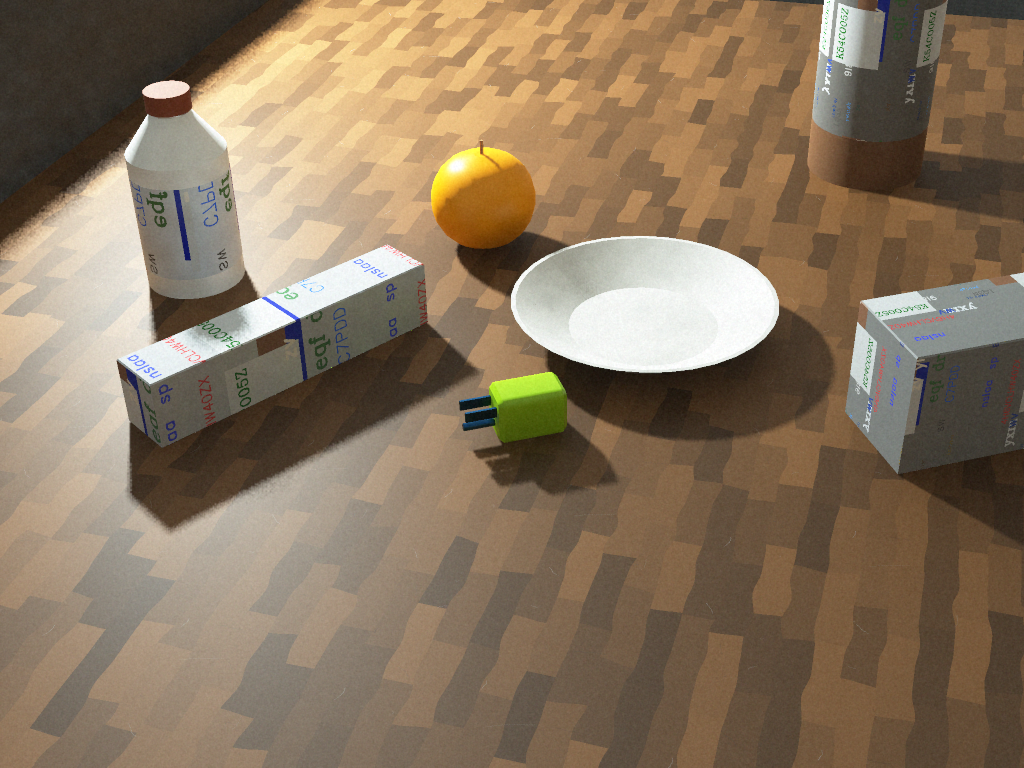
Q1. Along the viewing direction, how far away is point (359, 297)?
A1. From the viewpoint of this photo, point (359, 297) is 87.3 centimeters away.

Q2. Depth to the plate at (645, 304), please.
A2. Looking through the camera, the plate at (645, 304) is about 93.1 centimeters away.

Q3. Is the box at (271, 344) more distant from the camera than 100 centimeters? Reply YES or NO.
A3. NO.

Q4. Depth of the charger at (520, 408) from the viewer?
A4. The distance between the lens and the charger at (520, 408) is 79.8 centimeters.

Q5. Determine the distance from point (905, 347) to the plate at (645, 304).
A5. The straight-line distance between point (905, 347) and the plate at (645, 304) is 22.3 centimeters.

